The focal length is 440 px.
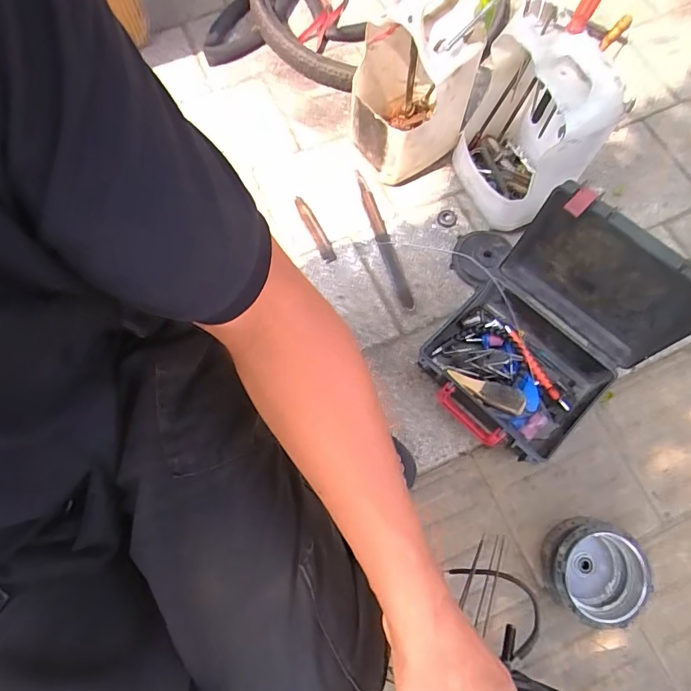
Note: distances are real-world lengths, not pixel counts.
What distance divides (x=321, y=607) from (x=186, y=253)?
0.893 feet

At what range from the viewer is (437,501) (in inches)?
30.43

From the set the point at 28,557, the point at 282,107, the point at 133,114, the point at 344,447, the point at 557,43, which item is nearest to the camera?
the point at 133,114

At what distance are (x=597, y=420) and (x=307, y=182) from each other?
0.785 m

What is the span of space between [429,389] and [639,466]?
395 mm

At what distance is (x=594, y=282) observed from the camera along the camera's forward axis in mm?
702

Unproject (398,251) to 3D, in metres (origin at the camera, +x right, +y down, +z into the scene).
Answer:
(0.112, -0.198, 0.923)

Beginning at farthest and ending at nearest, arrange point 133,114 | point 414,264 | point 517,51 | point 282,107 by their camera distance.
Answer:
point 282,107 > point 414,264 > point 517,51 > point 133,114

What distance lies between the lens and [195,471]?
0.353 m

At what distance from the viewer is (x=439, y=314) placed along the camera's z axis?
2.918 ft

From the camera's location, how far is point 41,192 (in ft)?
0.570

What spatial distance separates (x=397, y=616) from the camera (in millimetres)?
281

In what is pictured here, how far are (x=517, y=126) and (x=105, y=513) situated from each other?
0.982m

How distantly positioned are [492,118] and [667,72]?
23.01 inches

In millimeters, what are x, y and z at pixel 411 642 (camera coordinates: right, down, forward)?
(41, 185, 274)

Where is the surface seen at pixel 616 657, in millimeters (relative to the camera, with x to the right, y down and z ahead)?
(433, 499, 702)

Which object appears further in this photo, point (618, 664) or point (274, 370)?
point (618, 664)

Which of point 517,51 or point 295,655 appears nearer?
point 295,655

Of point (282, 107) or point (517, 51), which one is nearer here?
point (517, 51)

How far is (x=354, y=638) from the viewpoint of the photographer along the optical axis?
336 millimetres

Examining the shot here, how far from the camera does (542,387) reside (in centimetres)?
81.7

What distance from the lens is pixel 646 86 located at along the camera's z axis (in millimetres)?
1138

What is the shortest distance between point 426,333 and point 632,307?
34.8cm
